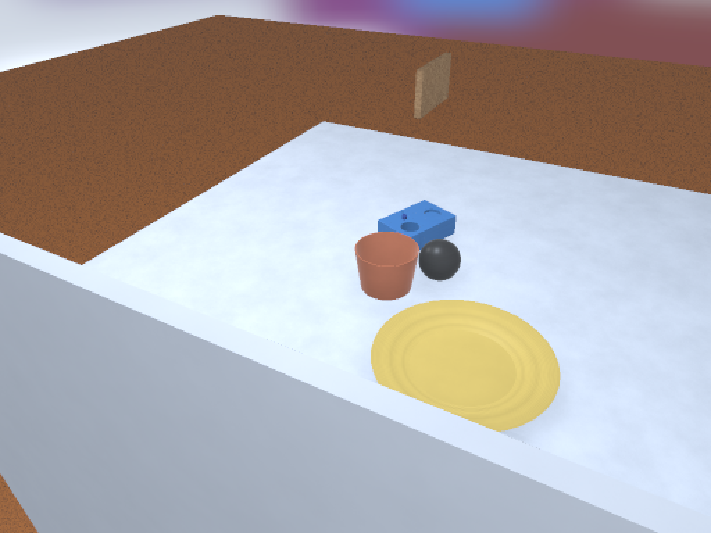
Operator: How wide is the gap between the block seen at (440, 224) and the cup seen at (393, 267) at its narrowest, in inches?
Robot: 2
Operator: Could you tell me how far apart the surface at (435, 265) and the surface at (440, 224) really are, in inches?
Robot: 6
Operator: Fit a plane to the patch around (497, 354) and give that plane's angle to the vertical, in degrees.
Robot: 90
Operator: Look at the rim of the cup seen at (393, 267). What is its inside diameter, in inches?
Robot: 4
